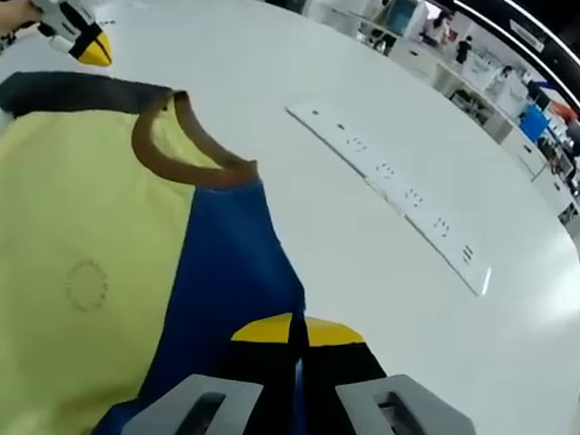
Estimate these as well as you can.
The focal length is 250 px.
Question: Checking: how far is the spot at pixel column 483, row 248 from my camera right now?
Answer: 222 millimetres

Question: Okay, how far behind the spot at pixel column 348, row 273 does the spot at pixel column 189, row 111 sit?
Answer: 52 millimetres

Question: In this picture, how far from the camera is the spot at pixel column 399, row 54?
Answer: 1604 millimetres

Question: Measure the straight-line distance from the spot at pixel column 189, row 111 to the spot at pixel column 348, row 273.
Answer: 205 millimetres

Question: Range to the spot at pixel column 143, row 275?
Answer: 124 millimetres

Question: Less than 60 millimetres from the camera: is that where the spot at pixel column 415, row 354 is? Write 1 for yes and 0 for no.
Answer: 0

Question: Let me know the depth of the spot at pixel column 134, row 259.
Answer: 127 millimetres

